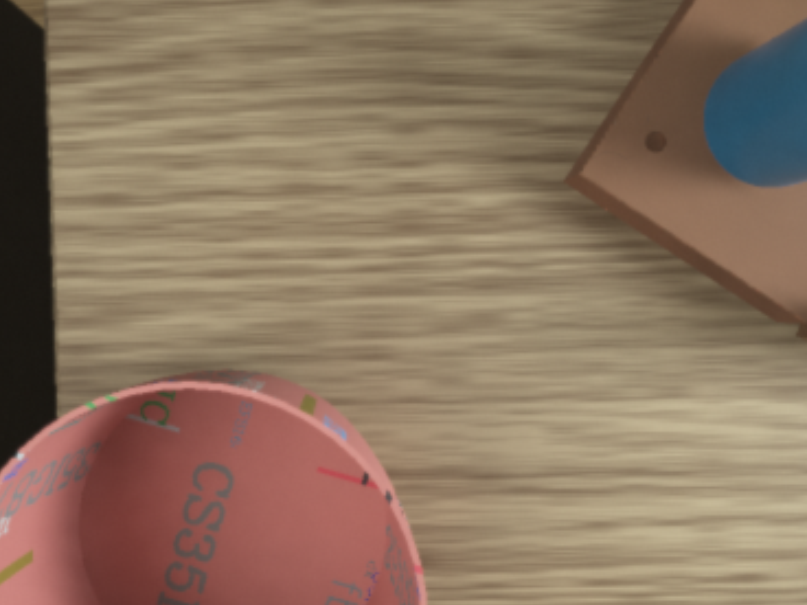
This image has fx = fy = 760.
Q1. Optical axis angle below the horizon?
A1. Approx. 86 deg

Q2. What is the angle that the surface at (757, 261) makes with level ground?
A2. Approx. 0 deg

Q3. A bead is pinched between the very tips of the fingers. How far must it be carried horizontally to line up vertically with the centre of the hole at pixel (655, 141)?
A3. Approx. 16 centimetres

